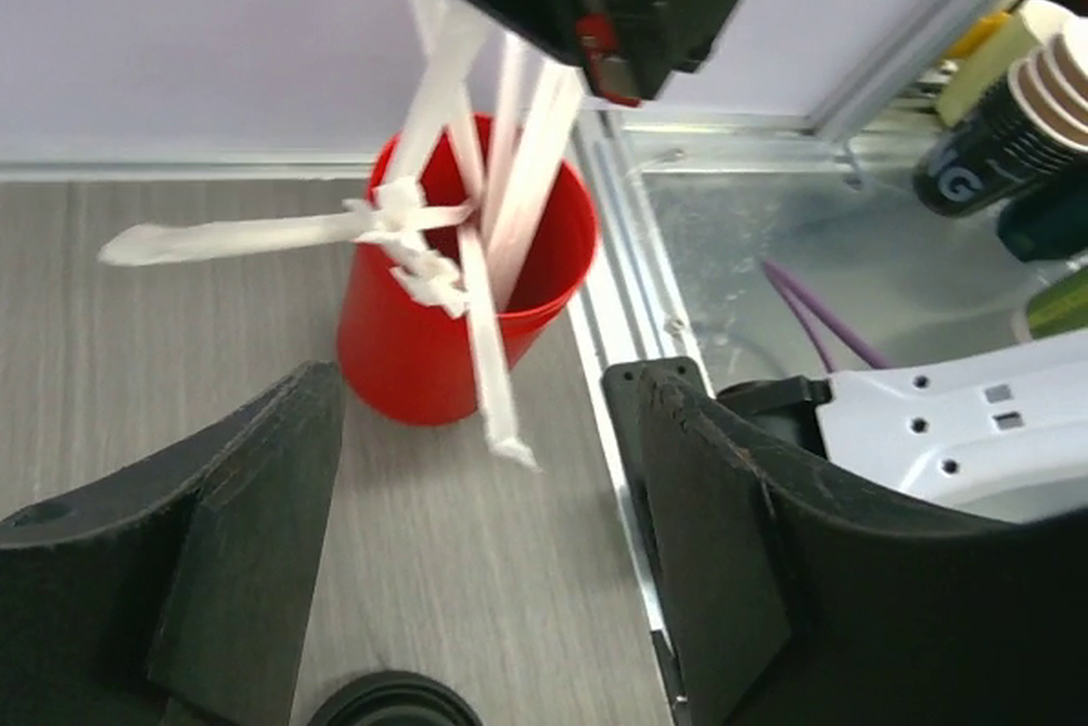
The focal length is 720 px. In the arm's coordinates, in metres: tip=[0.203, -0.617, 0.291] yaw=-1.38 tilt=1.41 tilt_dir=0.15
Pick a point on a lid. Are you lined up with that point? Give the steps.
Lid: at (386, 697)
Spot straight below the gripper: (367, 576)
Offset right in the picture ≈ 0.010 m
Offset up in the picture ≈ -0.056 m
Picture right, in the arm's axes = (cos(yaw), sin(yaw)) = (cos(-1.38), sin(-1.38)) = (0.190, -0.982)
Picture up, in the arm's axes = (-sin(yaw), cos(yaw)) = (0.982, 0.190)
Move = offset right * picture right + offset up * picture up = 0.010 * (0.190, -0.982) + (-0.056) * (0.982, 0.190) = (-0.053, -0.020) m
Target = tip + move = (0.203, -0.617) + (-0.053, -0.020) = (0.150, -0.637) m
Distance to move = sqrt((-0.053)^2 + (-0.020)^2) = 0.057 m
Lined up (within 0.02 m)? 0.057 >= 0.02, so no
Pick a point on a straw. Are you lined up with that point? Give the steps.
Straw: at (459, 41)
Spot straight below the gripper: (367, 576)
Offset right in the picture ≈ -0.007 m, after correcting for the viewing angle (in raw pixels, the point is right of the landing spot)
Offset up in the picture ≈ 0.109 m
Picture right, in the arm's axes = (cos(yaw), sin(yaw)) = (cos(-1.38), sin(-1.38)) = (0.190, -0.982)
Picture up, in the arm's axes = (-sin(yaw), cos(yaw)) = (0.982, 0.190)
Move = offset right * picture right + offset up * picture up = -0.007 * (0.190, -0.982) + 0.109 * (0.982, 0.190) = (0.106, 0.028) m
Target = tip + move = (0.203, -0.617) + (0.106, 0.028) = (0.309, -0.589) m
Distance to move = sqrt(0.106^2 + 0.028^2) = 0.110 m
Lined up (within 0.02 m)? 0.110 >= 0.02, so no
